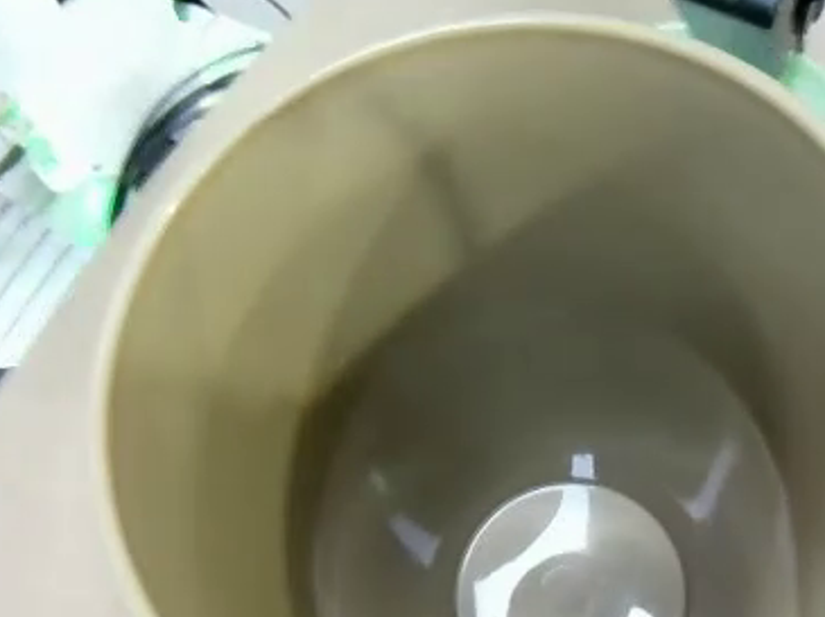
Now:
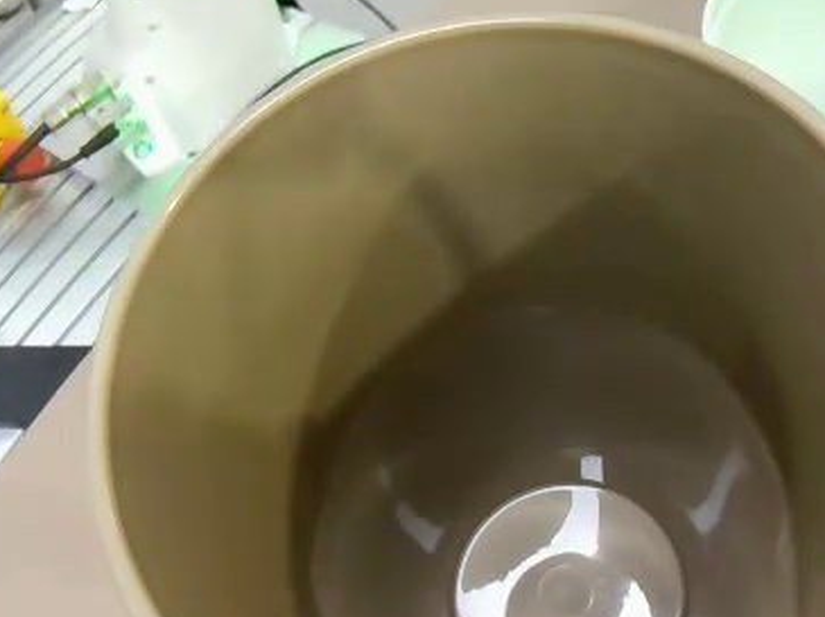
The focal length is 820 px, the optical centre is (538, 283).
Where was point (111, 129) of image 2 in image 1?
[18, 149]
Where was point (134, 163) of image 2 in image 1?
[43, 181]
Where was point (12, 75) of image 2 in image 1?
out of view
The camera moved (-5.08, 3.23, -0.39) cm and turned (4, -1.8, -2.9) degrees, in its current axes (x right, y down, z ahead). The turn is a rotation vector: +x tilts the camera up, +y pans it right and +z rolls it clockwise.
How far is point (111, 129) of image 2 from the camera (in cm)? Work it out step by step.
Match in image 1: (18, 149)
Lens distortion: too large to triangulate
Depth by eye: about 56.9 cm
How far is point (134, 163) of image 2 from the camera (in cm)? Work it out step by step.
Match in image 1: (43, 181)
Lens distortion: too large to triangulate
Depth by eye: about 58.7 cm
